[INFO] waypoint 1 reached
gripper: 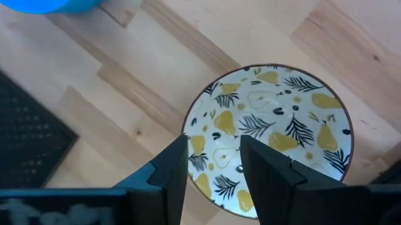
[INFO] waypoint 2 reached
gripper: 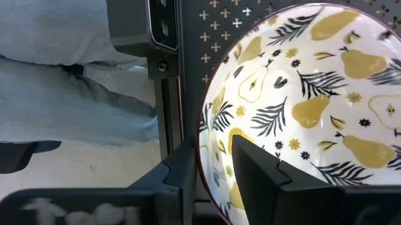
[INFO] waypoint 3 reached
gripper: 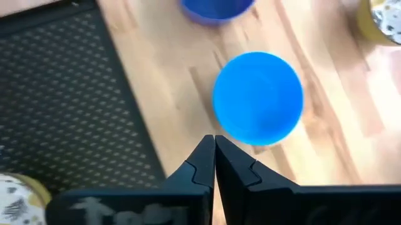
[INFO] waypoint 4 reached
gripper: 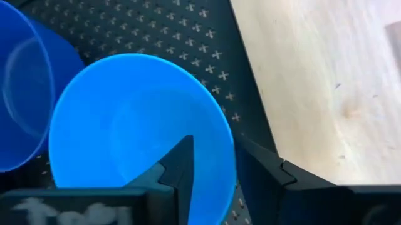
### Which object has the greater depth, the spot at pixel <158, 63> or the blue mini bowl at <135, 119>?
The blue mini bowl at <135, 119>

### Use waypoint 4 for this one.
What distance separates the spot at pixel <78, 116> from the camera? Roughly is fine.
Roughly 5 in

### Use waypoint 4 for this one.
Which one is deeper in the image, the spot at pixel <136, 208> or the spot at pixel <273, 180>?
The spot at pixel <273, 180>

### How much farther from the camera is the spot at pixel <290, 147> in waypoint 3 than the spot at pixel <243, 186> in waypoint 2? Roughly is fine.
9 in

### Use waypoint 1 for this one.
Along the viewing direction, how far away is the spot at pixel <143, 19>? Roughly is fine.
Roughly 8 in

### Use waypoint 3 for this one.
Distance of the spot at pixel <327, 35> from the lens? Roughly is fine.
Roughly 13 in

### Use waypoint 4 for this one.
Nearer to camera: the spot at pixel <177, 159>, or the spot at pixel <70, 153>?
The spot at pixel <177, 159>

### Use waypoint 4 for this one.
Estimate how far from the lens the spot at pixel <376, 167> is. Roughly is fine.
Roughly 5 in

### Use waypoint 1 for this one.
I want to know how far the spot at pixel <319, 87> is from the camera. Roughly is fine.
Roughly 5 in

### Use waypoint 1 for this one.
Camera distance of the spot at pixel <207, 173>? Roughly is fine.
Roughly 7 in

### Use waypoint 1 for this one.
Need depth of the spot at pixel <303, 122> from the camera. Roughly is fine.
Roughly 7 in

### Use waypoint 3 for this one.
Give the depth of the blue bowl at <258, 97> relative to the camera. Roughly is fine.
Roughly 12 in

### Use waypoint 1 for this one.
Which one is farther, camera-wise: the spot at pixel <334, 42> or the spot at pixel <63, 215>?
The spot at pixel <334, 42>

